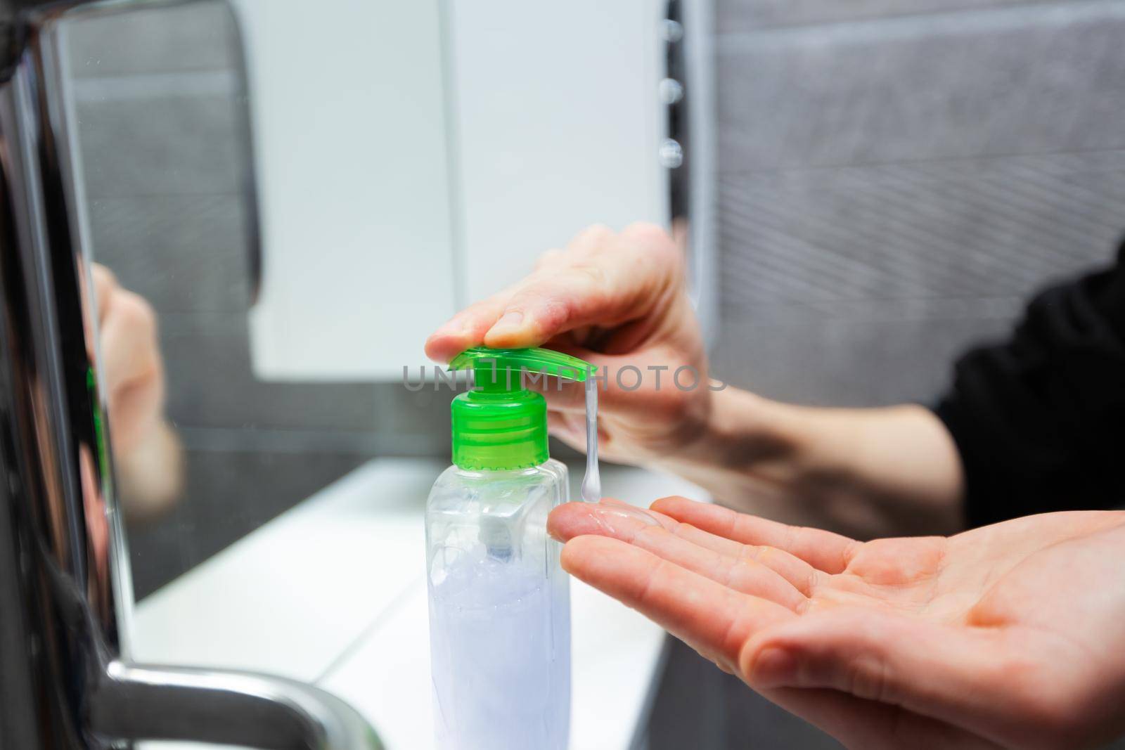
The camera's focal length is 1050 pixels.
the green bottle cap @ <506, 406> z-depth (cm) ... 29
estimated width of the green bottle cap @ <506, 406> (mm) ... 32
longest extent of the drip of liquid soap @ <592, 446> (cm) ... 4
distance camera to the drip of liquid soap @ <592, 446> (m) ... 0.35
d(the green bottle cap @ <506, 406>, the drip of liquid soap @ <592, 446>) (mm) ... 65
